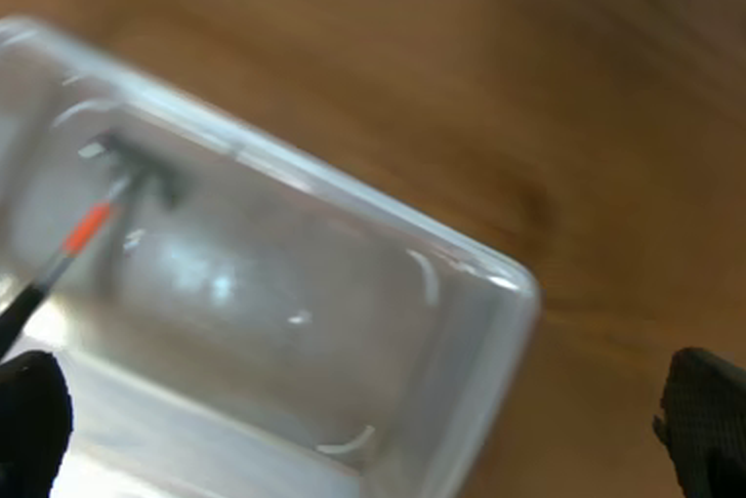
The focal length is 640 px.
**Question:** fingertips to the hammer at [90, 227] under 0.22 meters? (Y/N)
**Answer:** N

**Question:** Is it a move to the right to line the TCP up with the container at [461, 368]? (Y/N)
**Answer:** Y

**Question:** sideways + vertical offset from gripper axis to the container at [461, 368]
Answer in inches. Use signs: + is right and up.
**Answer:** [2.9, -9.2]

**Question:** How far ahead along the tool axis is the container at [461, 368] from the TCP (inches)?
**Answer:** 10.5

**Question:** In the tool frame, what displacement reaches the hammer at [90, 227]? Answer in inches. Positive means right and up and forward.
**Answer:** [-6.8, -5.2, 11.1]

